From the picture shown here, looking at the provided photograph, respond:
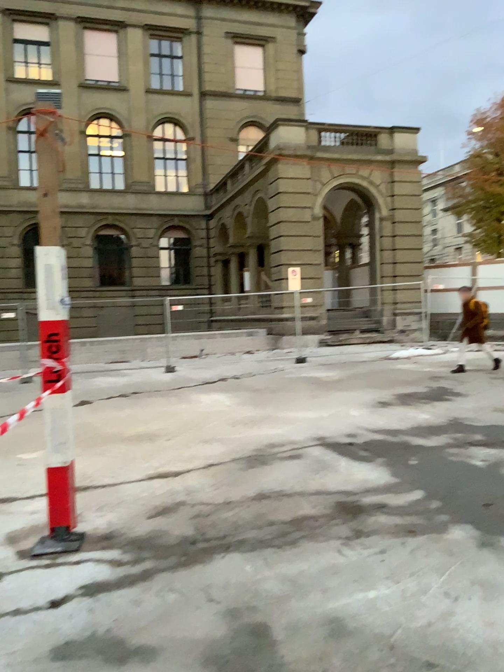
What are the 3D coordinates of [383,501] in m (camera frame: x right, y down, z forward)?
(0.97, 1.27, 4.11)

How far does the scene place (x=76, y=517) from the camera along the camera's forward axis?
4.19 meters

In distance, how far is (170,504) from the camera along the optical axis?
437 cm

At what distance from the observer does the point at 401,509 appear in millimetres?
3934

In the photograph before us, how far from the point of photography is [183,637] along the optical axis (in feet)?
8.36

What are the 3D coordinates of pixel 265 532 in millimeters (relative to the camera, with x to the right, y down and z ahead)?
(94, 1350, 3689)

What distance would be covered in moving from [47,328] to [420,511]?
2.86 metres

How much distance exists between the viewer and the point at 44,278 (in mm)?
3764

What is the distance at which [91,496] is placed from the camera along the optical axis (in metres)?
4.64

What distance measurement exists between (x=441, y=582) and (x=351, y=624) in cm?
62

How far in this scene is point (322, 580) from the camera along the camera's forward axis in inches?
118

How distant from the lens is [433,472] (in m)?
4.64

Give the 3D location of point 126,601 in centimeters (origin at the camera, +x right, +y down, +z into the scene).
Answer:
(-65, 142, 291)

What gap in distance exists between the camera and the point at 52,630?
268cm
